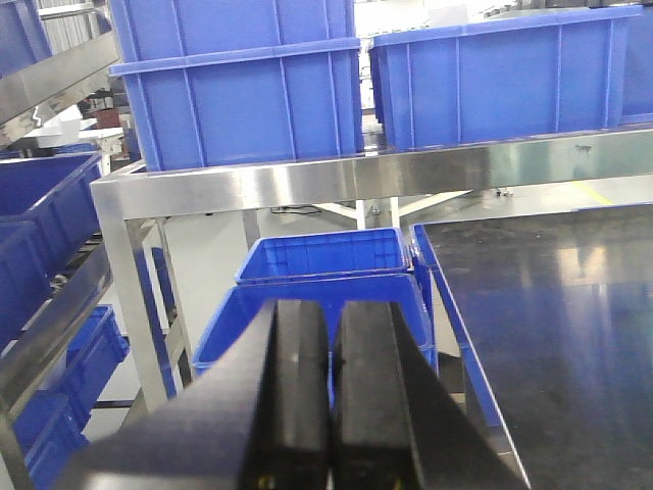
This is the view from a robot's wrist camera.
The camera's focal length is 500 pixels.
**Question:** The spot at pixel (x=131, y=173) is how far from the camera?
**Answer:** 74.9cm

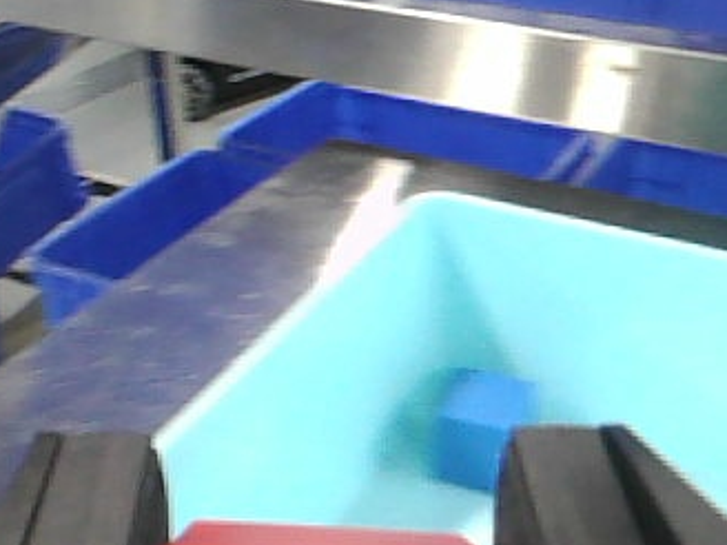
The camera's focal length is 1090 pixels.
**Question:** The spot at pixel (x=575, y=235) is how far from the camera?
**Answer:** 44.1cm

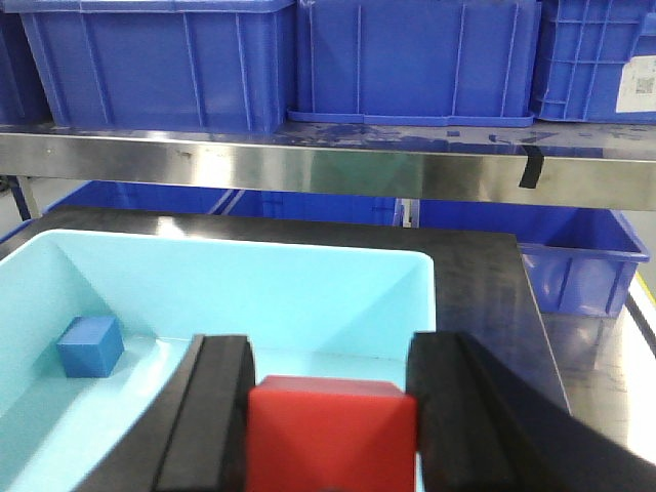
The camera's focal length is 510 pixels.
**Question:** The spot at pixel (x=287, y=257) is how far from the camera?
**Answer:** 39.5cm

